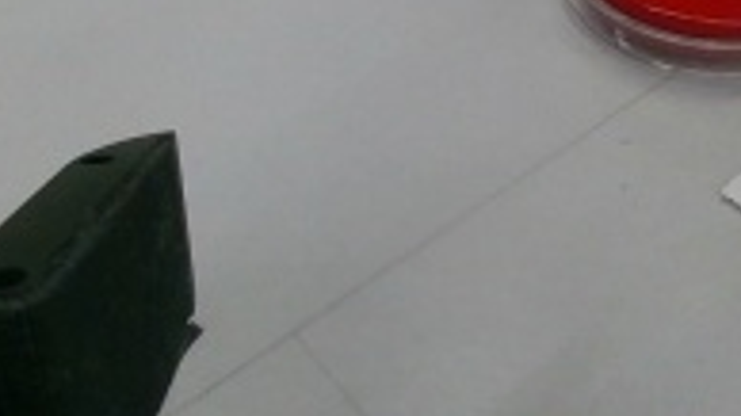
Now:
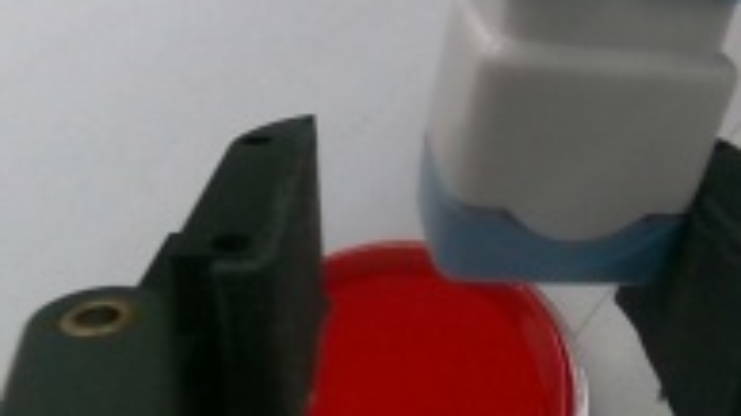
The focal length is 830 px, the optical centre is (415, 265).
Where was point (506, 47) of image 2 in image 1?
out of view
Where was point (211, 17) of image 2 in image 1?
out of view
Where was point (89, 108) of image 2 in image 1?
out of view
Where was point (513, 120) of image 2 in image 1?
out of view
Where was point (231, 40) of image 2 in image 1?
out of view
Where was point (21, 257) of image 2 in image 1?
out of view
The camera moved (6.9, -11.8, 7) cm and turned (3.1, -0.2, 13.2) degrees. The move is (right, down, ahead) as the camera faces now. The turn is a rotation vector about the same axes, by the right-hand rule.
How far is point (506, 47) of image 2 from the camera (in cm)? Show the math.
In image 1: out of view, so can't triangulate
Depth by eye ≈ 8.5 cm
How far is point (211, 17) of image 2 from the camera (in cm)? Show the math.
In image 1: out of view, so can't triangulate
Depth by eye ≈ 27.5 cm
